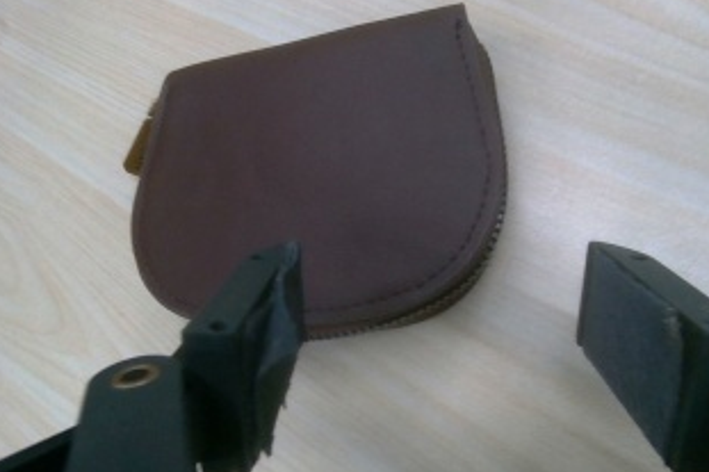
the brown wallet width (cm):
12
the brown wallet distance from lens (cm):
14
